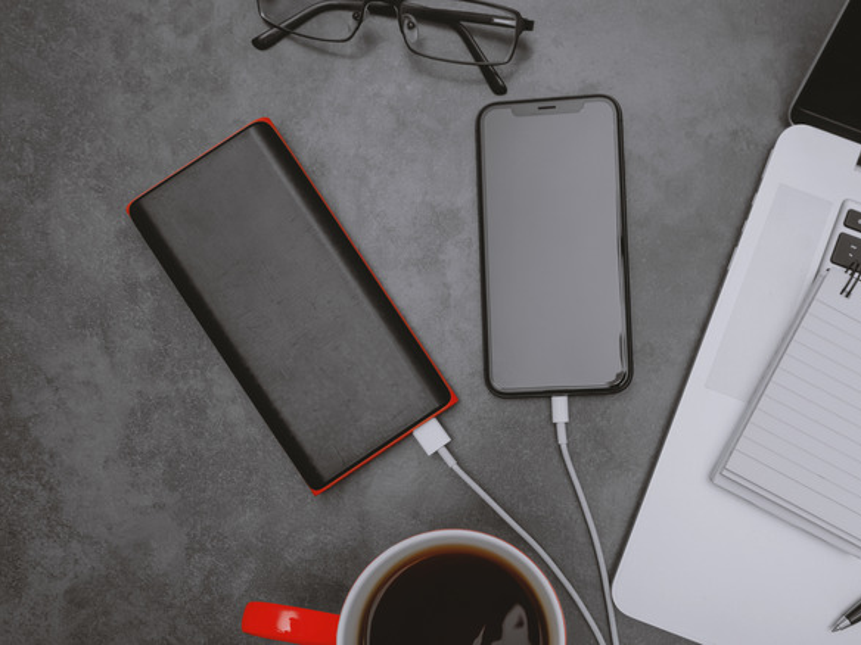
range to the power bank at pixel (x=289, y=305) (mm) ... 364
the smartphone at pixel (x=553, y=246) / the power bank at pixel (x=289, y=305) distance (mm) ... 129
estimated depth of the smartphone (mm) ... 370
